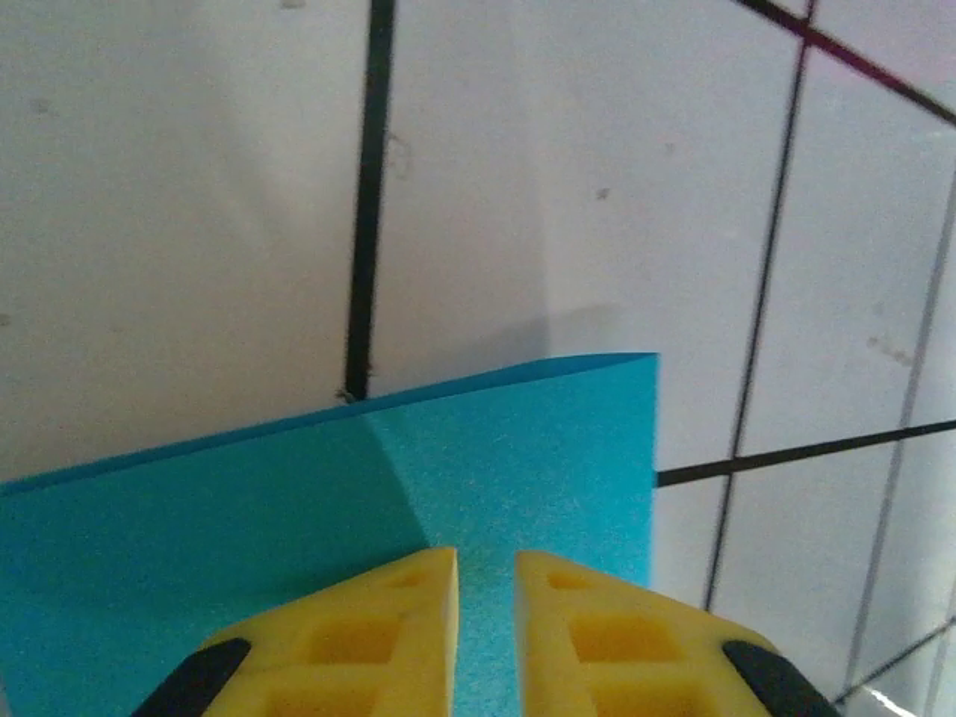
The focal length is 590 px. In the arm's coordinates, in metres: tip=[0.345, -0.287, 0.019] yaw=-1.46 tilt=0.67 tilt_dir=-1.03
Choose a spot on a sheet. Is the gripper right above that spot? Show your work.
Sheet: pixel (508, 448)
Going straight down, the gripper lands at: (462, 560)
Error right in the image: about 0.009 m
Error up in the image: about 0.018 m
Image right, in the arm's axes = (cos(yaw), sin(yaw)) = (cos(-1.46), sin(-1.46)) = (0.111, -0.994)
Image up, in the arm's axes = (-sin(yaw), cos(yaw)) = (0.994, 0.111)
Move = error right * image right + error up * image up = 0.009 * (0.111, -0.994) + 0.018 * (0.994, 0.111) = (0.019, -0.007) m
New position = tip + move = (0.345, -0.287) + (0.019, -0.007) = (0.364, -0.294) m
Length of the move = sqrt(0.019^2 + (-0.007)^2) = 0.02025 m
Lined up (within 0.02 m)? 0.02025 >= 0.02, so no
